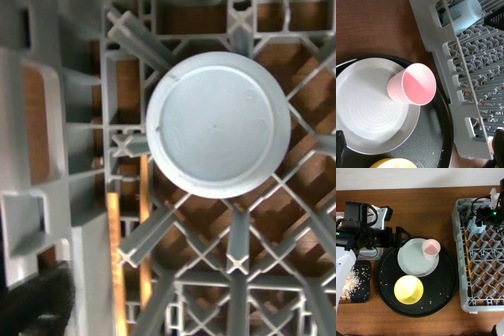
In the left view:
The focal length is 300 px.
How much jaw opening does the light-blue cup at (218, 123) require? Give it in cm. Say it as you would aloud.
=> six centimetres
